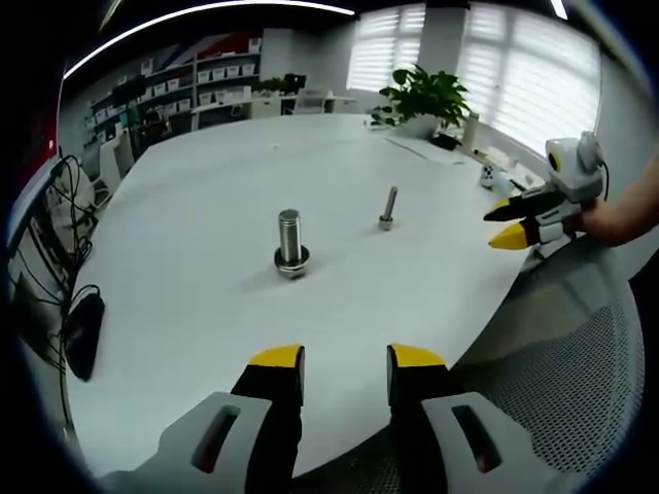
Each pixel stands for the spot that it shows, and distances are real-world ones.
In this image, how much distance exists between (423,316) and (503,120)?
94.21 inches

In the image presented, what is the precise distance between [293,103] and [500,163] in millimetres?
2790

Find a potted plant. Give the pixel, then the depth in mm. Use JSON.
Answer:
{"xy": [420, 95], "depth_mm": 723}

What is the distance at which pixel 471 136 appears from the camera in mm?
901

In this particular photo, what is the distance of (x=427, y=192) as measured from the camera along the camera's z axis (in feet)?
1.348

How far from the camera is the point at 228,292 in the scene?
0.639ft

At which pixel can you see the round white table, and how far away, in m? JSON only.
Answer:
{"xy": [237, 165], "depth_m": 0.425}

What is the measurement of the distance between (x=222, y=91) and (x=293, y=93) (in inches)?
88.87

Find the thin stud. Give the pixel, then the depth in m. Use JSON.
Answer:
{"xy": [389, 206], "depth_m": 0.279}

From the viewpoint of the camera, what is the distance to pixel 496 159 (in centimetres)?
93.9

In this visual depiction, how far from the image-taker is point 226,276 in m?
0.209

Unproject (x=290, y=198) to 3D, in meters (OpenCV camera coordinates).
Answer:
(-0.081, -0.083, 0.333)

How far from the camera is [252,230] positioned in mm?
268

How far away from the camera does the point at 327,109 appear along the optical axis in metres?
2.635

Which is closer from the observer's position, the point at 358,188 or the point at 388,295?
the point at 388,295

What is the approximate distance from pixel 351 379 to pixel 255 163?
457 mm

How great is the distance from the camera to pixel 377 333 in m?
0.183

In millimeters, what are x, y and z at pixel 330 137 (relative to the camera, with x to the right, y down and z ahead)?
(-39, -367, 641)

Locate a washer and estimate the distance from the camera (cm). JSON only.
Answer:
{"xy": [290, 267], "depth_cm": 20.7}

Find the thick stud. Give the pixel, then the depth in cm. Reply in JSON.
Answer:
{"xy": [289, 239], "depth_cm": 19.1}

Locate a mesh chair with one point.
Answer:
(577, 350)

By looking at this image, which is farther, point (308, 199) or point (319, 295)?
point (308, 199)

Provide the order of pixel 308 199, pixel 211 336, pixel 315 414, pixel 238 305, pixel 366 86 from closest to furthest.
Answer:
pixel 315 414
pixel 211 336
pixel 238 305
pixel 308 199
pixel 366 86
